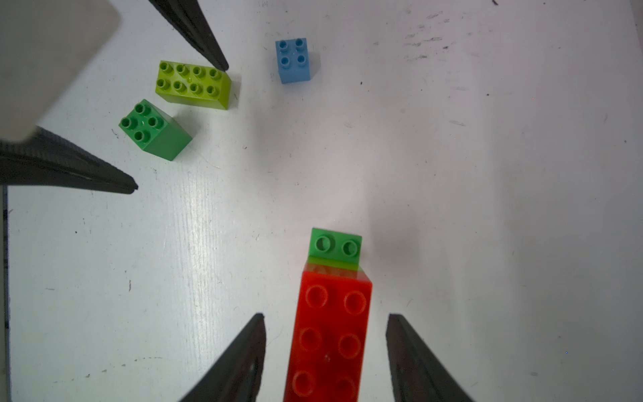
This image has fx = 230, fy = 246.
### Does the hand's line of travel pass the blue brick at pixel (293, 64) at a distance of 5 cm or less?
no

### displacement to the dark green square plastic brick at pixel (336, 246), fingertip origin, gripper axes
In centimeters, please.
0.6 to the right, 0.2 up and 4.9 forward

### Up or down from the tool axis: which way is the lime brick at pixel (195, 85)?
up

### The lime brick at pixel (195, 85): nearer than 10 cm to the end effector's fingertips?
no

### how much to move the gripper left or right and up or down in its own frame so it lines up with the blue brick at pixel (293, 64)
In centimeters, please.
3.3 to the left and 10.0 up

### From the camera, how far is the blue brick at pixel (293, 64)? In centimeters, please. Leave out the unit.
22.6

